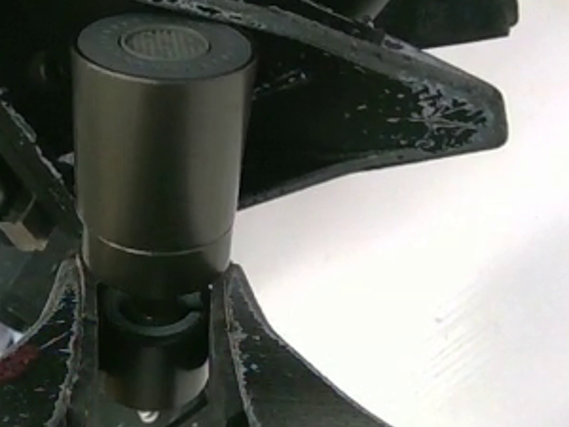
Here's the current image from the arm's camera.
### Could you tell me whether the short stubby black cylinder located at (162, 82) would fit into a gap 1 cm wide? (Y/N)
N.

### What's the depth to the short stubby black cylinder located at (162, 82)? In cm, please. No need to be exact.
That's 10 cm.

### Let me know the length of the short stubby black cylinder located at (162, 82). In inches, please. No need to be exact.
I'd guess 2 in.

